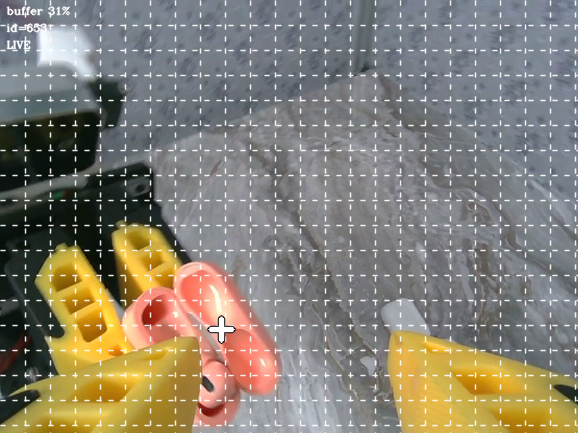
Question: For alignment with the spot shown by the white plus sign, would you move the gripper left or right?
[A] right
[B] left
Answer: B

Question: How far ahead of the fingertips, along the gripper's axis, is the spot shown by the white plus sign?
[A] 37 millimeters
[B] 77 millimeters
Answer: A

